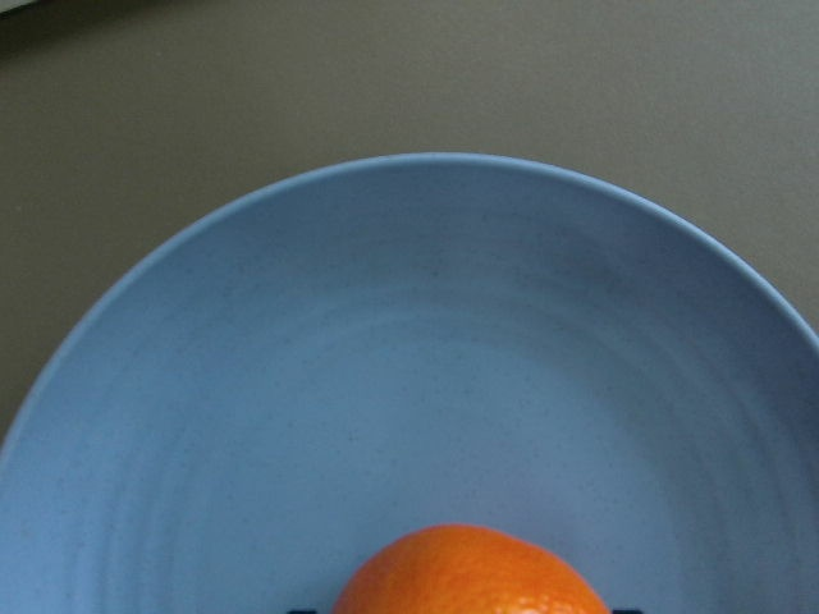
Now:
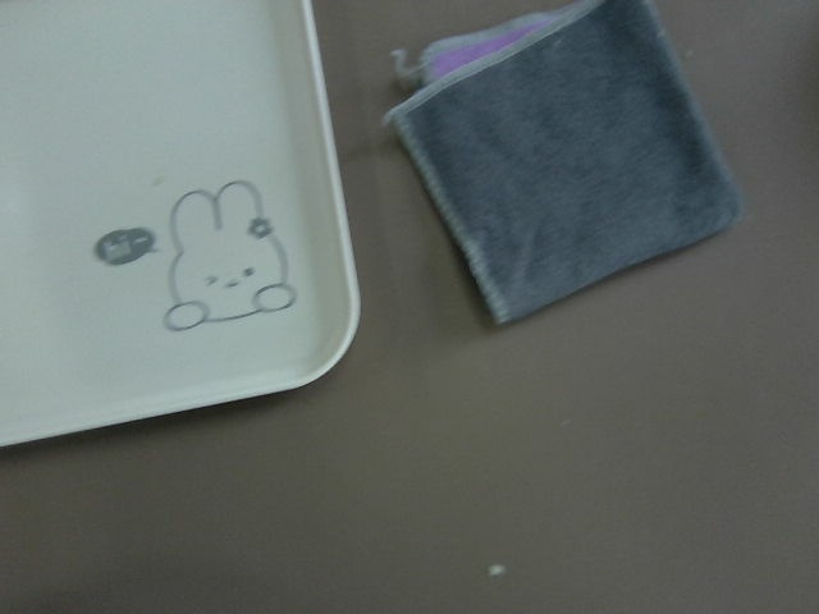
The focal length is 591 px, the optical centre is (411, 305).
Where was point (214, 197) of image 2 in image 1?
out of view
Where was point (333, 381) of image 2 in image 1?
out of view
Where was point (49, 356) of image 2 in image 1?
out of view
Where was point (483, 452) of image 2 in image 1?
out of view
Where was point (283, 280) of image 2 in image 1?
out of view
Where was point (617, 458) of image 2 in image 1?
out of view
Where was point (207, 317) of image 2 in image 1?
out of view
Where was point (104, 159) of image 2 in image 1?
out of view
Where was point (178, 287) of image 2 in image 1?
out of view
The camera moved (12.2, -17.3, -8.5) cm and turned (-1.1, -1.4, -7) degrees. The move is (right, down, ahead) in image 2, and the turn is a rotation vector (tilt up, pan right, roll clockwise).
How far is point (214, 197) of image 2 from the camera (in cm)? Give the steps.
In image 1: out of view, so can't triangulate
Depth by eye: about 27.7 cm
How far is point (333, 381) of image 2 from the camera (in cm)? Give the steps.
In image 1: out of view, so can't triangulate
Depth by eye: about 27.0 cm
